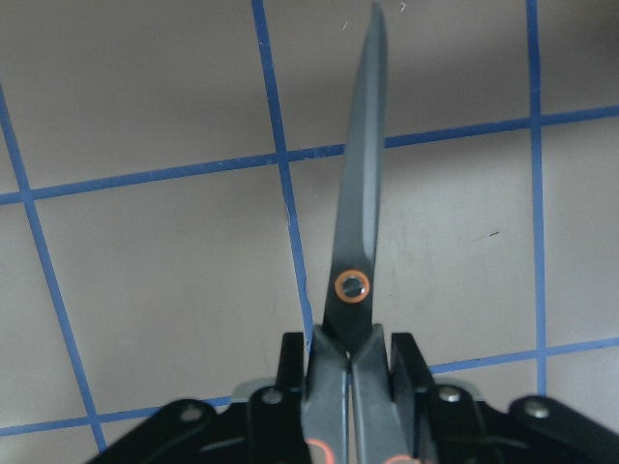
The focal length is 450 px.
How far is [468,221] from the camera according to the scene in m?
0.436

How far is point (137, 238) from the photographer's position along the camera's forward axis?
42.9 centimetres

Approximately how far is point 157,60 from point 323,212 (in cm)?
20.2

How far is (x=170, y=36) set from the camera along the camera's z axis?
1.287 ft

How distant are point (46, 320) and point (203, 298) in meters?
0.157

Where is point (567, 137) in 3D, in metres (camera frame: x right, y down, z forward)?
(0.241, -0.088, 0.424)

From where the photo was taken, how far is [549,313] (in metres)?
0.459

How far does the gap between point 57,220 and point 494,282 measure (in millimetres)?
430

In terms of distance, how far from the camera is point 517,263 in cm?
44.7

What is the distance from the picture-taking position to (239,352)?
456 millimetres

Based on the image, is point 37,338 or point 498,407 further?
point 498,407

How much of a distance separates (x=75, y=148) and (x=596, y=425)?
43.4 cm

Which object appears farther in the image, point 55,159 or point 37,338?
point 37,338

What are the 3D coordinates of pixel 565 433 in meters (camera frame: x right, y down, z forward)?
(0.055, 0.044, 0.097)

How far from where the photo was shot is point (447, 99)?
41.2 centimetres

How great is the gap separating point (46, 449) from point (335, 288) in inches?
19.22

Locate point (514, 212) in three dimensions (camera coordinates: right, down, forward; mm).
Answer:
(195, -18, 436)

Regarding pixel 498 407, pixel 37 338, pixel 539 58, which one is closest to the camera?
pixel 539 58

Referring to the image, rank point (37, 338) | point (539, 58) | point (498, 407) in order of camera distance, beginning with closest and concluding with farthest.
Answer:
point (539, 58), point (37, 338), point (498, 407)

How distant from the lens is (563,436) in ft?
0.315

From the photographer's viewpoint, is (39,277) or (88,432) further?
(88,432)

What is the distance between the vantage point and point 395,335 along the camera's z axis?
0.155 m

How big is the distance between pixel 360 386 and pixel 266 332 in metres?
0.327
